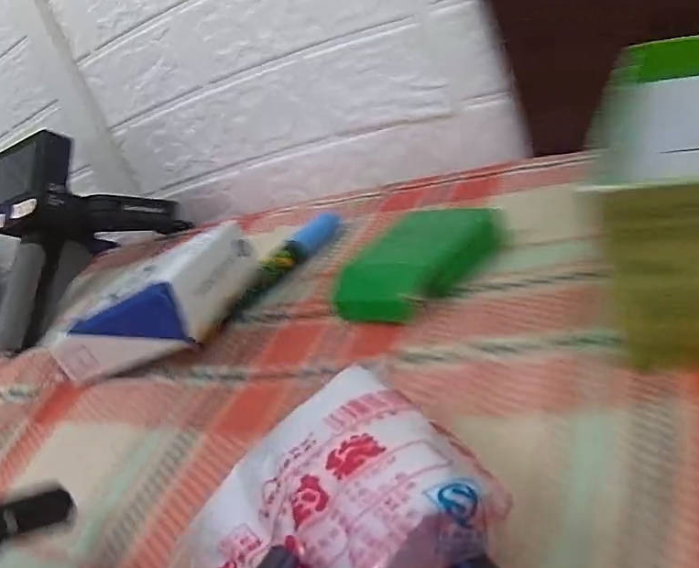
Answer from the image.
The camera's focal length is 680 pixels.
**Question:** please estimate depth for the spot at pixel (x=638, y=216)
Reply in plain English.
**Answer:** 18.5 cm or so.

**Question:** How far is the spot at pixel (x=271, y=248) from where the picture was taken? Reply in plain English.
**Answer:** Close to 45.8 cm.

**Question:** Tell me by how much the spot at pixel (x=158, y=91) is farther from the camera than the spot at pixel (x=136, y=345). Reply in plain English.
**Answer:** Just about 22.5 cm.

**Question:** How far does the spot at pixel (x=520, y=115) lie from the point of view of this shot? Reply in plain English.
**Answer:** The spot at pixel (x=520, y=115) sits about 44.9 cm away.

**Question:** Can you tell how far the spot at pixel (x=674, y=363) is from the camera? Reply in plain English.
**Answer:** The camera is 20.7 cm from the spot at pixel (x=674, y=363).

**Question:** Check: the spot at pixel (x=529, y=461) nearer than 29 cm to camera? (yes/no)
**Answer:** Yes.

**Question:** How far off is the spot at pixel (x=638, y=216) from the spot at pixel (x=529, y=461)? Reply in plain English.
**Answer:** Around 8.1 cm, point to point.

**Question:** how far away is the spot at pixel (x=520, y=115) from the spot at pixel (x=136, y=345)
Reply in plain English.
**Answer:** Around 28.9 cm, point to point.

